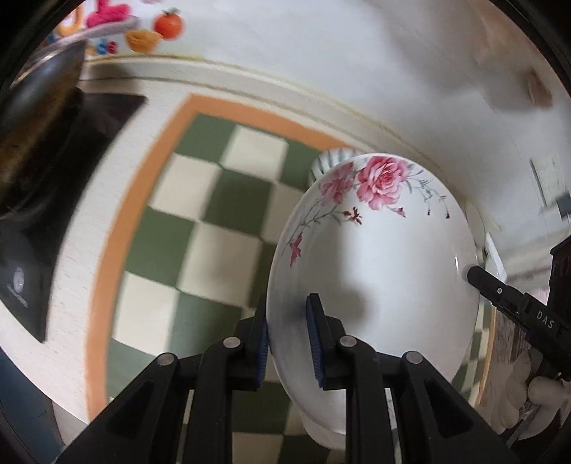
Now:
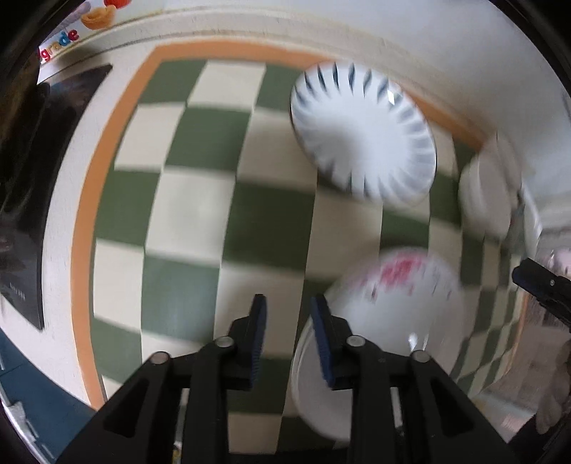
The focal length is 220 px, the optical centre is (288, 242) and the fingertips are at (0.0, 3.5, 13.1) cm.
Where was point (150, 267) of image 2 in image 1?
[178, 308]
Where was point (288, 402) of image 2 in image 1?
[289, 422]
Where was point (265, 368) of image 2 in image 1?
[267, 390]
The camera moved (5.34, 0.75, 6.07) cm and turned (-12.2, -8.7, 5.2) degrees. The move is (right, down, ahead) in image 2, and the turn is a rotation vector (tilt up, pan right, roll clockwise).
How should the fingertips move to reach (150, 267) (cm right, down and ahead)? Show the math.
Match in image 1: (178, 308)
Lens distortion: too large to triangulate
Depth by eye: about 18.4 cm
Right of the camera: about -13.6 cm
Down from the camera: about 2.5 cm
Offset = (right, down, depth) - fingertips = (-13.6, 2.5, 18.4) - (0.0, 3.5, 13.1) = (-13.6, -1.0, 5.3) cm
Between the fingers? no
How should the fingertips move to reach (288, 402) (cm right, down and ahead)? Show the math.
Match in image 1: (289, 422)
Lens distortion: too large to triangulate
Depth by eye: about 19.9 cm
Right of the camera: about 0.0 cm
Down from the camera: about 18.1 cm
Offset = (right, down, depth) - fingertips = (0.0, 18.1, 19.9) - (0.0, 3.5, 13.1) = (0.0, 14.6, 6.8) cm
Between the fingers? no
